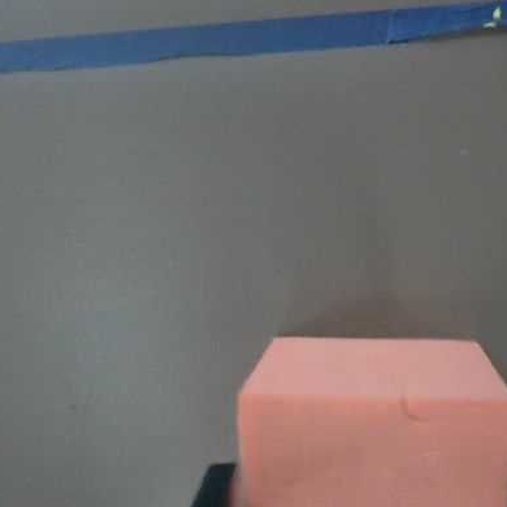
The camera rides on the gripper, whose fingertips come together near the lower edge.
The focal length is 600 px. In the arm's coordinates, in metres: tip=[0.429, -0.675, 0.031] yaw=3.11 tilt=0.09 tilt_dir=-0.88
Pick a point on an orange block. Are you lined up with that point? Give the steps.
Orange block: pixel (377, 466)
Spot straight below the gripper: (372, 488)
Offset right in the image ≈ 0.000 m
Offset up in the image ≈ 0.017 m
Image right, in the arm's axes = (cos(yaw), sin(yaw)) = (cos(3.11), sin(3.11)) = (-1.000, 0.032)
Image up, in the arm's axes = (-sin(yaw), cos(yaw)) = (-0.032, -1.000)
Move = offset right × image right + offset up × image up = 0.000 × (-1.000, 0.032) + 0.017 × (-0.032, -1.000) = (-0.001, -0.017) m
New position = tip + move = (0.429, -0.675) + (-0.001, -0.017) = (0.428, -0.692) m
Distance to move = √((-0.001)² + (-0.017)²) = 0.017 m
Lined up (within 0.02 m)? 0.017 < 0.02, so yes
